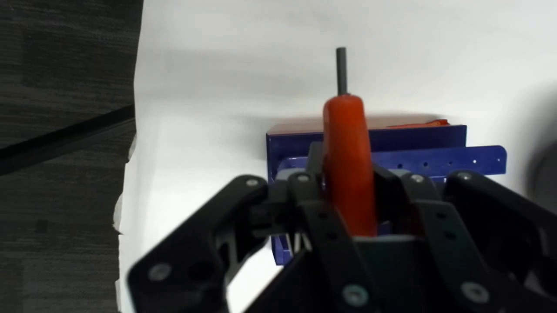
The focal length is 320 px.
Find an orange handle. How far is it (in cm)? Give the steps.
Position in the image: (347, 148)
Endpoints: (324, 168), (371, 164)
Span in pixels = √((371 − 324)² + (168 − 164)²) = 47 px
Real span ≈ 2.0 cm
Depth = focal length × real span ÷ span in pixels = 320 × 2.0 ÷ 47 = 13.6 cm
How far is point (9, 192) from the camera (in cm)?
102.6
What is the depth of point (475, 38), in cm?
33.6
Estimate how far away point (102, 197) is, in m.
1.061
